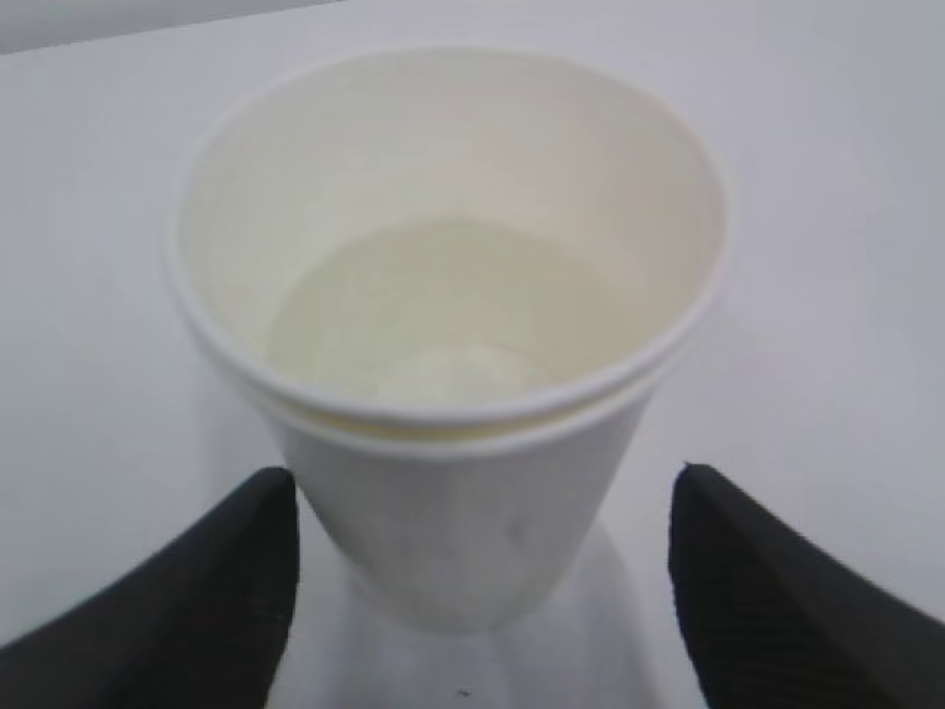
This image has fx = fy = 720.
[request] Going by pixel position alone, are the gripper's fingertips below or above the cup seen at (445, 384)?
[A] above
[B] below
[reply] B
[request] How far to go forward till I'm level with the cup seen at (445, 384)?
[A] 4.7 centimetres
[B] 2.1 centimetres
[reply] A
